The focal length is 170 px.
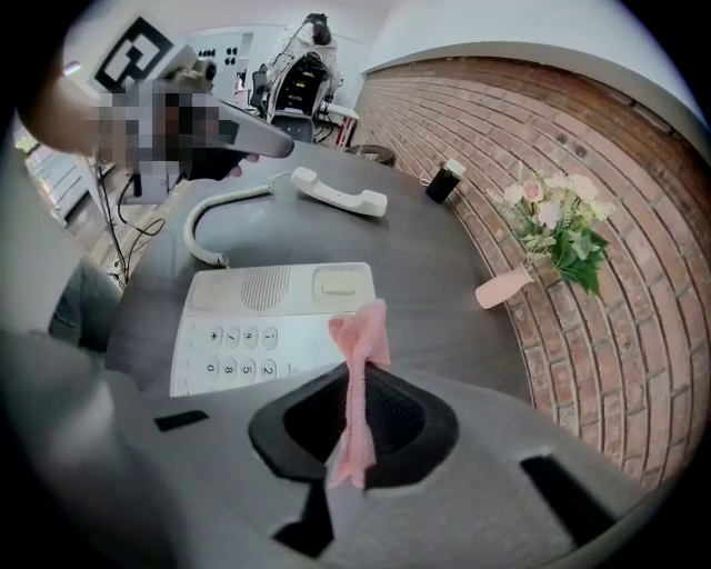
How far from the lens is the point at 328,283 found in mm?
168

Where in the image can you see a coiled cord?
(190, 236)

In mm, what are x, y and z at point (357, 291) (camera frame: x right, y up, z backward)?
(1, -14, -167)

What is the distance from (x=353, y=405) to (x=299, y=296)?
105 mm

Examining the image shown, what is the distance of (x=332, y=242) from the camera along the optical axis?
280mm

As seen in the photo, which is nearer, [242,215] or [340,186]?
[242,215]

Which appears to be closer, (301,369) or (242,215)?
(301,369)

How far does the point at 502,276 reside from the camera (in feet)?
0.995

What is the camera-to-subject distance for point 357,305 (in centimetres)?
15.9

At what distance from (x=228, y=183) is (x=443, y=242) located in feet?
1.748

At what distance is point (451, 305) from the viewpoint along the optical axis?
0.304m

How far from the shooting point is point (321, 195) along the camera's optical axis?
0.312 metres

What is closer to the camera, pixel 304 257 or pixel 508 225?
pixel 304 257

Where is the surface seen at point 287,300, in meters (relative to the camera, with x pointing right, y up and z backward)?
(-0.066, -0.021, -0.152)

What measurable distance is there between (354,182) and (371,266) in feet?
0.912

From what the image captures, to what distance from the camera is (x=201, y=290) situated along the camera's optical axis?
0.146 metres

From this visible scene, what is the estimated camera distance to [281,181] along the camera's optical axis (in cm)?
32.3

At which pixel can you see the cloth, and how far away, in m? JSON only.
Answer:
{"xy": [358, 379], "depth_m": 0.096}

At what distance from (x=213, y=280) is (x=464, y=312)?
1.377 feet
